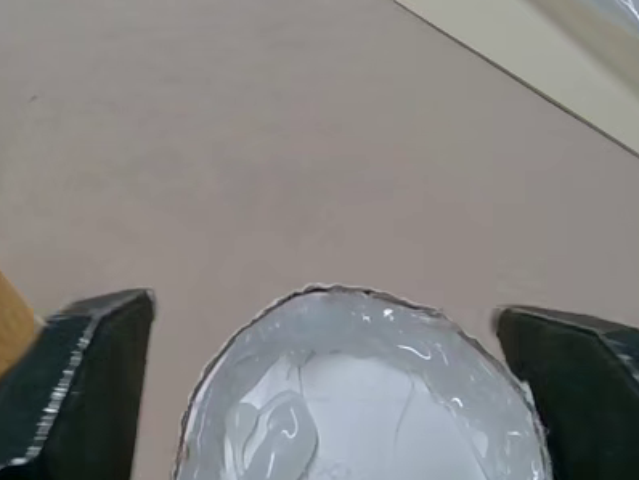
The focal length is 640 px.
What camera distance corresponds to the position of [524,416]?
0.087 meters

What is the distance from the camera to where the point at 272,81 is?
27.1 cm

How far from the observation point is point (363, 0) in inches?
12.39

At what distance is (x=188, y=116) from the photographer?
25.5 centimetres

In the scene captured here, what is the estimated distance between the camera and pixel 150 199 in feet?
0.738

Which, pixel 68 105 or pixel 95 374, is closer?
pixel 95 374

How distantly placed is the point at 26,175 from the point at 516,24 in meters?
0.220

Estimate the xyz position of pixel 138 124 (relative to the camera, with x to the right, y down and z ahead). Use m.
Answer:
(-0.071, -0.046, 0.251)

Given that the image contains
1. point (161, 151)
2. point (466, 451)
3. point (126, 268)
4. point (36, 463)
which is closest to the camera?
point (36, 463)

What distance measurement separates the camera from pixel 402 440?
0.284ft

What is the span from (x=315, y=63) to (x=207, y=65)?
0.047m

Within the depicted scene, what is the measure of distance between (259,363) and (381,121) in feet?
0.583

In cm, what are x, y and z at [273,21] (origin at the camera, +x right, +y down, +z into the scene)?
(-2.1, -10.2, 30.2)

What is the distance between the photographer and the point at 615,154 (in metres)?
0.244

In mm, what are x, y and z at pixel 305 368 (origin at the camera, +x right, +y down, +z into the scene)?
(-2, 19, 94)

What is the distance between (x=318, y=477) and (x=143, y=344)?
0.116 feet

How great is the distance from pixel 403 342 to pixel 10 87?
236 mm

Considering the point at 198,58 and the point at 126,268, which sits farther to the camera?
the point at 198,58

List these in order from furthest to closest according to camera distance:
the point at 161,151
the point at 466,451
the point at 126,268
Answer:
1. the point at 161,151
2. the point at 126,268
3. the point at 466,451

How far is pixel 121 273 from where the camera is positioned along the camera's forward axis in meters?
0.203

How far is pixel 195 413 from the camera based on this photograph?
0.293ft

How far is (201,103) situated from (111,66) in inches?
1.93

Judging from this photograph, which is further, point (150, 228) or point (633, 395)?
point (150, 228)
